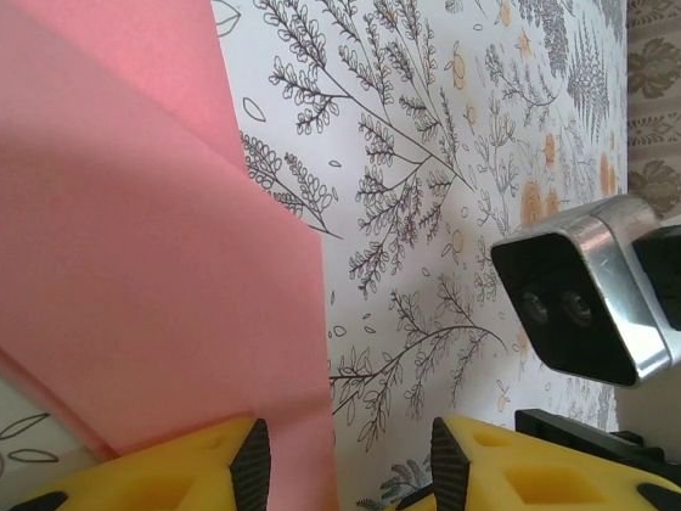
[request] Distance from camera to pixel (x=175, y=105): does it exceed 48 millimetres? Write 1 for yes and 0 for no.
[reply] 1
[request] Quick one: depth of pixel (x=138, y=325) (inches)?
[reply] I'd estimate 3.0 inches.
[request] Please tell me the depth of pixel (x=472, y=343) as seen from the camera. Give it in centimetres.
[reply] 19.7 centimetres or so.
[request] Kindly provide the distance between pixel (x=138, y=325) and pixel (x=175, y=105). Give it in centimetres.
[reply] Somewhere around 4.1 centimetres.
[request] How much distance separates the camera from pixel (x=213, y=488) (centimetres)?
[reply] Estimated at 6.3 centimetres.
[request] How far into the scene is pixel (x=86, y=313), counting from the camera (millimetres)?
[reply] The camera is 72 millimetres from pixel (x=86, y=313).
